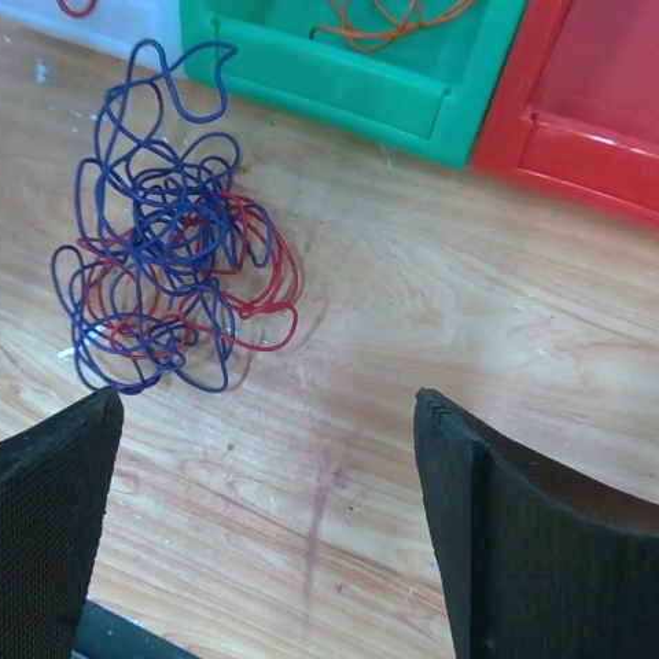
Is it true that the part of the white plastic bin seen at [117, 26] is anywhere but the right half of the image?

yes

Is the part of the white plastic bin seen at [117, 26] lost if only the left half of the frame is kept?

no

